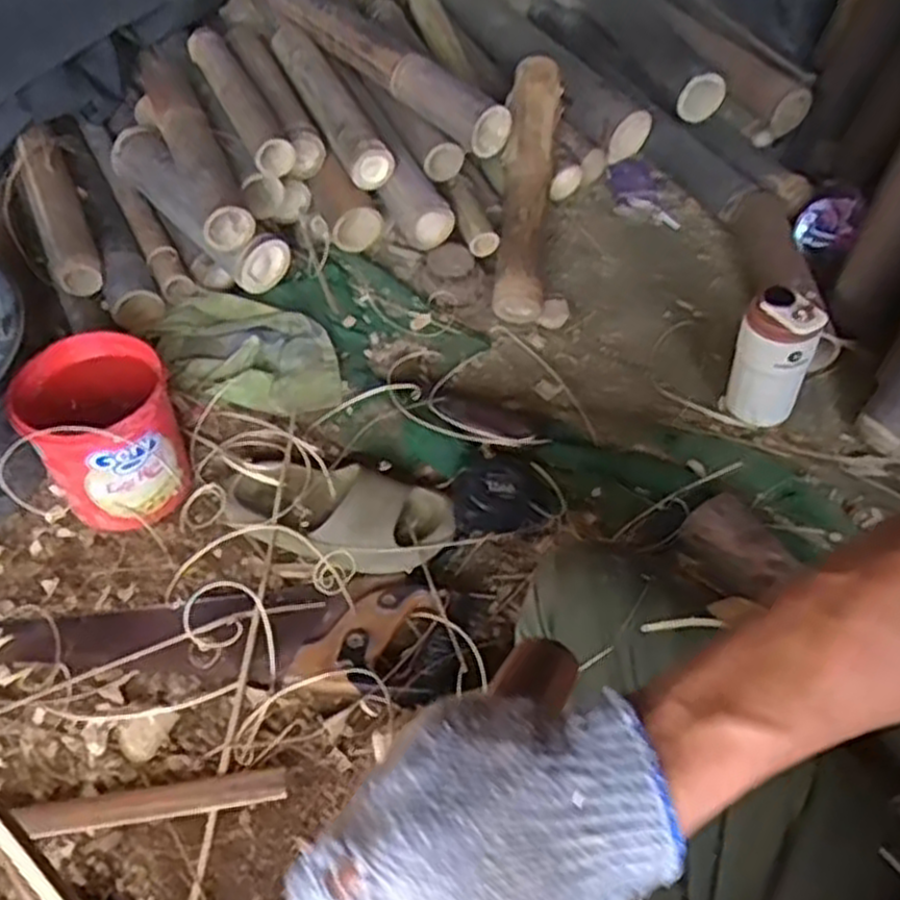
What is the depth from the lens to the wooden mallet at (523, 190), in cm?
106.7
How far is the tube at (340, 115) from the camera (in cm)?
110.5
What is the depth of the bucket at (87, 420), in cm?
83.7
